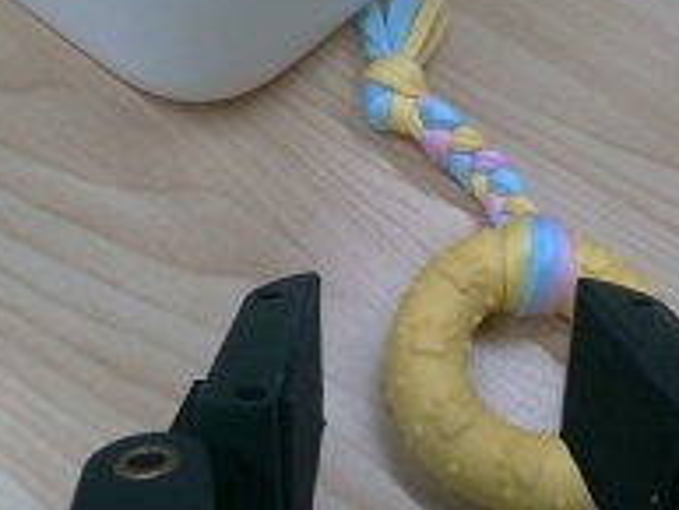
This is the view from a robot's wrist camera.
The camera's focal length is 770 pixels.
does the camera sit more than 0.5 meters from pixel column 645, row 149
(yes/no)
no
What is the distance between the camera and pixel column 82, row 43? Measure in m. Reply in plain English.
It's about 0.220 meters away.
How far into the scene is pixel column 184, row 265, counting from the camera? Measure in m. Reply in plain English.
0.198 meters.
